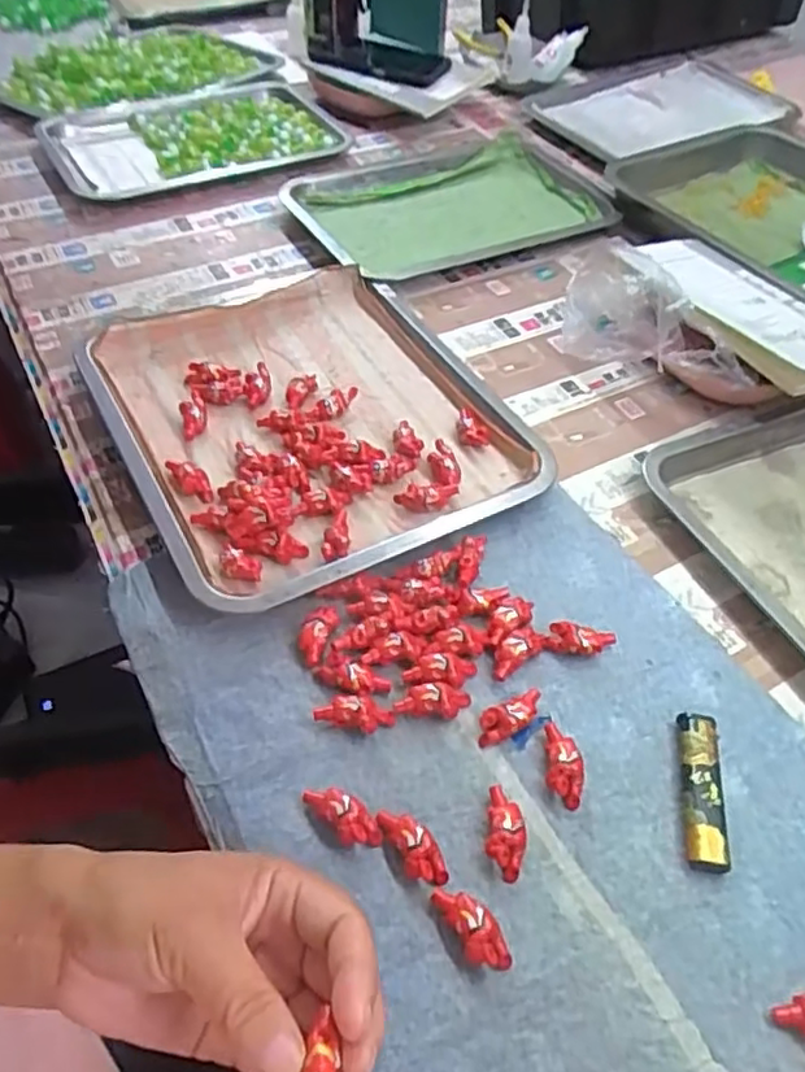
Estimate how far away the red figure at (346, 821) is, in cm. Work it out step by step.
Edges: (320, 790), (374, 847)
Actual span ≈ 3.9 cm
Apparent span = sqrt((374 - 320)^2 + (847 - 790)^2) = 79 px
Focal length ≈ 760 px
Distance from the camera = focal length * actual span / apparent span = 760 * 3.9 / 79 = 37.5 cm
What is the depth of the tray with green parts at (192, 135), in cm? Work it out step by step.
Edges: (54, 168), (332, 119)
Actual span ≈ 34.3 cm
Apparent span = sqrt((332 - 54)^2 + (168 - 119)^2) = 282 px
Distance from the camera = focal length * actual span / apparent span = 760 * 34.3 / 282 = 92.4 cm
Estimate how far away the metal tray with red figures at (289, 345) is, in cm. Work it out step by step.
Edges: (180, 577), (528, 429)
Actual span ≈ 28.1 cm
Apparent span = sqrt((528 - 180)^2 + (577 - 429)^2) = 378 px
Distance from the camera = focal length * actual span / apparent span = 760 * 28.1 / 378 = 56.5 cm
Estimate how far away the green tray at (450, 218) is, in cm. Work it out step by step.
Edges: (281, 189), (618, 220)
Actual span ≈ 35.2 cm
Apparent span = sqrt((618 - 281)^2 + (220 - 189)^2) = 338 px
Distance from the camera = focal length * actual span / apparent span = 760 * 35.2 / 338 = 79.1 cm
